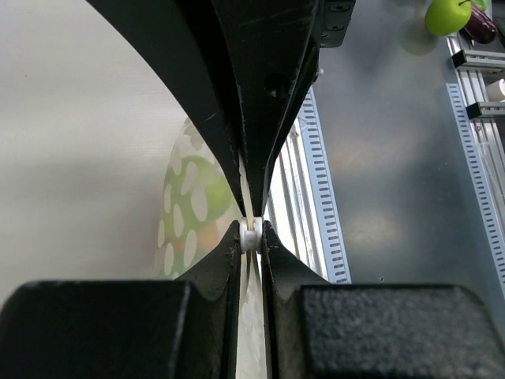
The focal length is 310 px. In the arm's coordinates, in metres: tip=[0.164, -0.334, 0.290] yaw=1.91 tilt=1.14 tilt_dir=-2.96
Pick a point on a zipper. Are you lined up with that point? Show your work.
Zipper: pixel (252, 236)
Spot straight below the gripper: (187, 253)
Gap right in the image ≈ -0.005 m, after correcting for the viewing angle (in raw pixels, the point is right of the landing spot)
Gap up in the image ≈ -0.006 m, after correcting for the viewing angle (in raw pixels, the point is above the landing spot)
Image right, in the arm's axes = (cos(yaw), sin(yaw)) = (cos(1.91), sin(1.91)) = (-0.333, 0.943)
Image up, in the arm's axes = (-sin(yaw), cos(yaw)) = (-0.943, -0.333)
Move = gap right × image right + gap up × image up = -0.005 × (-0.333, 0.943) + (-0.006) × (-0.943, -0.333) = (0.007, -0.003) m
New position = tip + move = (0.164, -0.334) + (0.007, -0.003) = (0.171, -0.337) m
Distance to move = √(0.007² + (-0.003)²) = 0.008 m
Lined up (within 0.02 m)? 0.008 < 0.02, so yes
